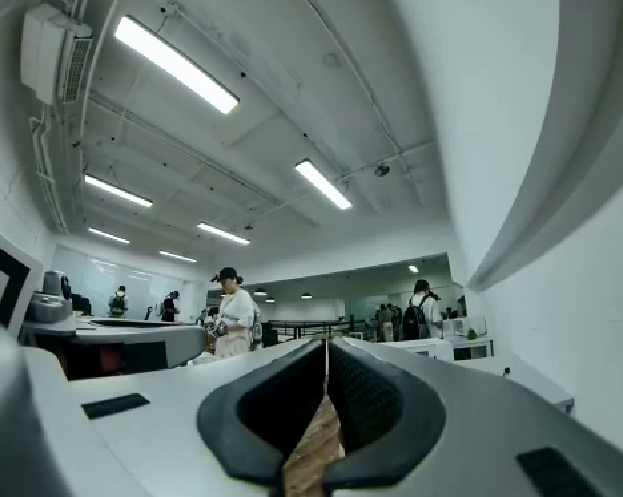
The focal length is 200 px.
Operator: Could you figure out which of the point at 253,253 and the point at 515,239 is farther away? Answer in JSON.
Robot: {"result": "point at 253,253"}
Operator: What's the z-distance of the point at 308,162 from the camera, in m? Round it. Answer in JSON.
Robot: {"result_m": 2.1}
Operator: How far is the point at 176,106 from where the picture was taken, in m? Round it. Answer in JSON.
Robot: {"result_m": 1.9}
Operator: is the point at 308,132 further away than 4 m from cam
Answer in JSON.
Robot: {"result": false}
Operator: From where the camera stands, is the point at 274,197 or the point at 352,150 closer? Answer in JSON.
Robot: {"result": "point at 352,150"}
